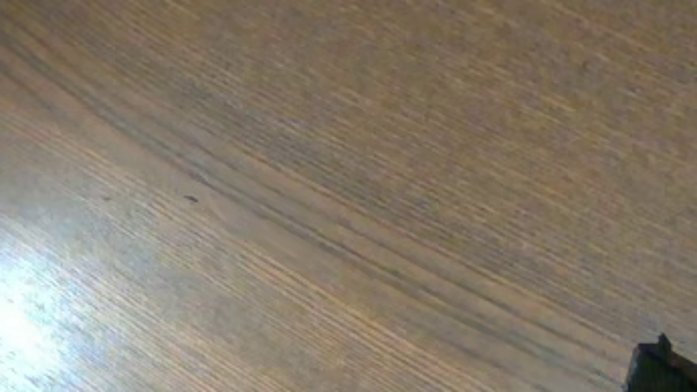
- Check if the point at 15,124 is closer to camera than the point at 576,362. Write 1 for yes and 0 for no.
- 0
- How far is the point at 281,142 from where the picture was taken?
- 10.1 inches.
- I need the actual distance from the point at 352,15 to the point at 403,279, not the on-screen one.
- 4.0 inches.
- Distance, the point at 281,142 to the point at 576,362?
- 5.3 inches.
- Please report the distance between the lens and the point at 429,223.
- 9.7 inches.
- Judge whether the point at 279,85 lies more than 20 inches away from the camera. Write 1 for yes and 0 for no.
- 0
